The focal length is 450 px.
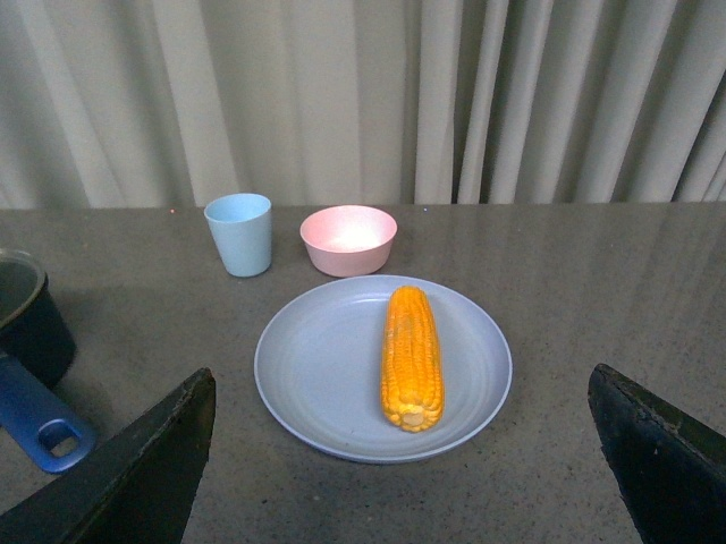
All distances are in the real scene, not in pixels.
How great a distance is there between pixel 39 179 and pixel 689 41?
0.97 metres

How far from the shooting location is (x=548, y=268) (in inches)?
22.10

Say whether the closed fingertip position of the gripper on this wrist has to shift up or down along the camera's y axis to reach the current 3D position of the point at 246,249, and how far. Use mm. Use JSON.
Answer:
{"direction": "up", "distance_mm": 54}

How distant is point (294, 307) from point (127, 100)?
0.42 metres

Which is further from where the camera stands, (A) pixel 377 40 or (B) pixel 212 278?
(A) pixel 377 40

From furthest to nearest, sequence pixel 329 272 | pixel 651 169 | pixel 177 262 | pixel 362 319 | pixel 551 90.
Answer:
pixel 651 169 → pixel 551 90 → pixel 177 262 → pixel 329 272 → pixel 362 319

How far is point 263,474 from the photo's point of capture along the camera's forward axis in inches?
13.00

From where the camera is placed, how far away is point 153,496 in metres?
0.07

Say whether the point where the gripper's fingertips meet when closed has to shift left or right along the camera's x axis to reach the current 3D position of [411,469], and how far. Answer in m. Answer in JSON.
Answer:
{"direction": "right", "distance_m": 0.027}

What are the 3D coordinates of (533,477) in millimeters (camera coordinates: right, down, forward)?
(124, 146, 326)

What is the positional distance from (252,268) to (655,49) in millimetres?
583

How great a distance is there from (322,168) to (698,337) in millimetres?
515

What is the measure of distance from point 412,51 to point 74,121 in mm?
488

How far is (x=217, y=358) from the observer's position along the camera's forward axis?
1.417 feet

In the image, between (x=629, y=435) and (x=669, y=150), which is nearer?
(x=629, y=435)

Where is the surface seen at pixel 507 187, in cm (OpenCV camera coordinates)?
(22.5, -14.0, 70.2)

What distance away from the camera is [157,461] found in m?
0.07

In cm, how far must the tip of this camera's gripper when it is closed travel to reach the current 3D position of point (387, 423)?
27.8

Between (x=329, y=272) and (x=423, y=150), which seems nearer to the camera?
(x=329, y=272)

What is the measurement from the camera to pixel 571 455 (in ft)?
1.12

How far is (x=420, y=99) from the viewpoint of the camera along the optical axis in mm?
634

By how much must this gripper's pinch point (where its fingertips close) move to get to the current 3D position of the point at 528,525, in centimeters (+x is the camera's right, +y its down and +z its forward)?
(10.2, 14.3, 19.7)

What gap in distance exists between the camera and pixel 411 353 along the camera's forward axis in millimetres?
367

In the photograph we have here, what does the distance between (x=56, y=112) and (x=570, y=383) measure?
29.75 inches

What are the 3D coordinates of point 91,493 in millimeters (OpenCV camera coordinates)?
(-39, 31, 64)

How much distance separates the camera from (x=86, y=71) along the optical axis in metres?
0.59

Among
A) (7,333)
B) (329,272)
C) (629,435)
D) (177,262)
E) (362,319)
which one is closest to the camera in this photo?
(629,435)
